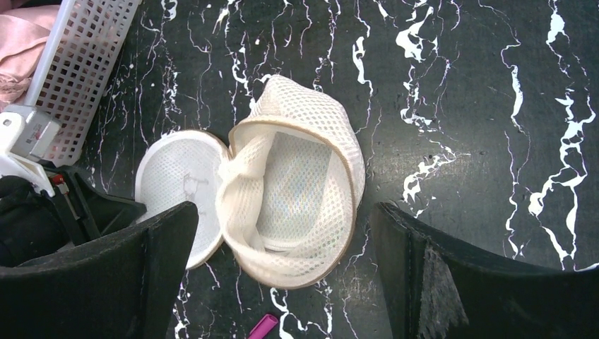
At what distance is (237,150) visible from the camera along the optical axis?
0.289 metres

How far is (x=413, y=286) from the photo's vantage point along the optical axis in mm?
98

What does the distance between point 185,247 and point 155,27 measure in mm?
392

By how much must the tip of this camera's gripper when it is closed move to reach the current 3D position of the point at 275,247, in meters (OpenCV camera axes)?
(-0.017, 0.061, 0.171)

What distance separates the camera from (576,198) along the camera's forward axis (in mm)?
261

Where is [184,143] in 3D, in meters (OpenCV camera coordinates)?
(-0.138, -0.035, 0.367)

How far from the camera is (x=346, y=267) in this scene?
12.30 inches

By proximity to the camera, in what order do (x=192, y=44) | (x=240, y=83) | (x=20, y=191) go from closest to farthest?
(x=20, y=191), (x=240, y=83), (x=192, y=44)

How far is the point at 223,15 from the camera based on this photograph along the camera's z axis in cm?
38.1

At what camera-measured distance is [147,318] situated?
0.097 metres

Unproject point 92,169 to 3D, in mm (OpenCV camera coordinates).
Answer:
(-289, -4, 422)

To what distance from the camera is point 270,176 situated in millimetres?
335

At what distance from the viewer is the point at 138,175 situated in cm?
38.3

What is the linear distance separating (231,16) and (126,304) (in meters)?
0.375

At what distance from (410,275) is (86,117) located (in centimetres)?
45.8

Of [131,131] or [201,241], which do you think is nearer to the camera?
[201,241]

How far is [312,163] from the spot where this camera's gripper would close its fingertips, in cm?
17.7

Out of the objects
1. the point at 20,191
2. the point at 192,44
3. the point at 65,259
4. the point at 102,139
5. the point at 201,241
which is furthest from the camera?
the point at 102,139

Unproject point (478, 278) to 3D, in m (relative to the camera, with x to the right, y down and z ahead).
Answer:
(0.037, 0.022, 0.063)

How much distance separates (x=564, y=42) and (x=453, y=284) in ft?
1.048

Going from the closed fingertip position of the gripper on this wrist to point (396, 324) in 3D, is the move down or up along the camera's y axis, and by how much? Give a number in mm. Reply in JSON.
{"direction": "down", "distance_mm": 40}

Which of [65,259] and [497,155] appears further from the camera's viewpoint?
[497,155]

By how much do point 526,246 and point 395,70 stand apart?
20.5cm

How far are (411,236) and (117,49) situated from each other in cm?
46.1

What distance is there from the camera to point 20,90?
310 mm

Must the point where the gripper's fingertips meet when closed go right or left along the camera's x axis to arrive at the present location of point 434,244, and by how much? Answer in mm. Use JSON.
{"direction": "right", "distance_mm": 47}

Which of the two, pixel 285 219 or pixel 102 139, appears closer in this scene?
pixel 285 219
